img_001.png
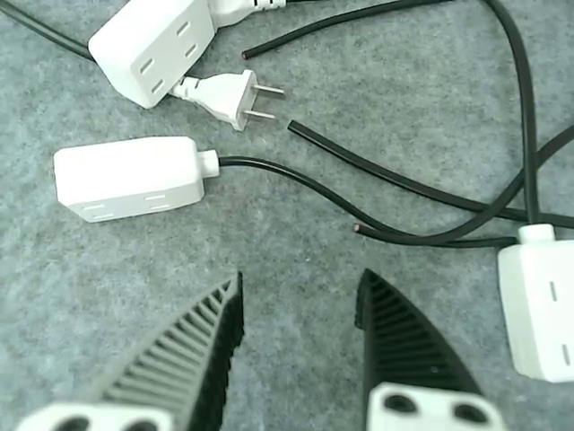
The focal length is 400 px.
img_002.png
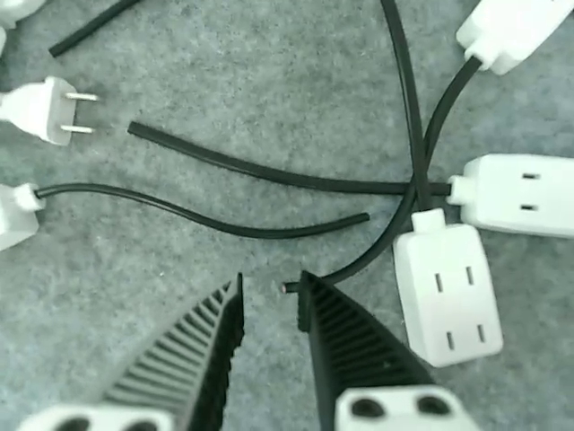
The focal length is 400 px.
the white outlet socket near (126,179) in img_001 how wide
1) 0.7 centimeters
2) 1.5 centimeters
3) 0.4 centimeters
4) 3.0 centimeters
4

